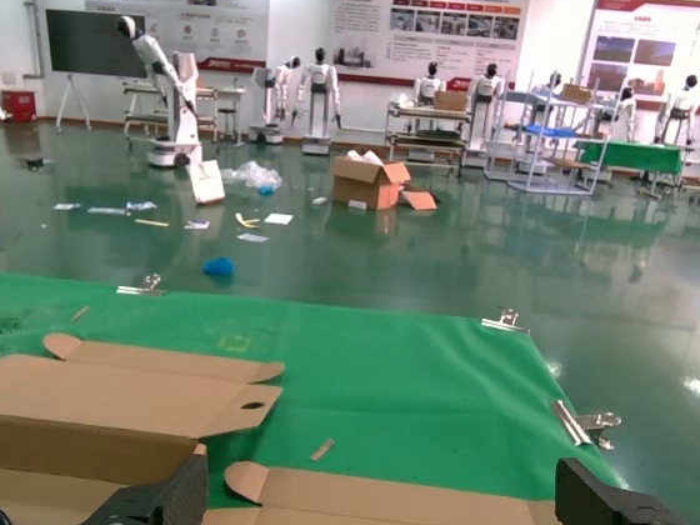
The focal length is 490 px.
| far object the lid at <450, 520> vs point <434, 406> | point <434, 406> |
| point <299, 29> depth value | 5.98m |
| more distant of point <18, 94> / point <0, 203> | point <18, 94> |
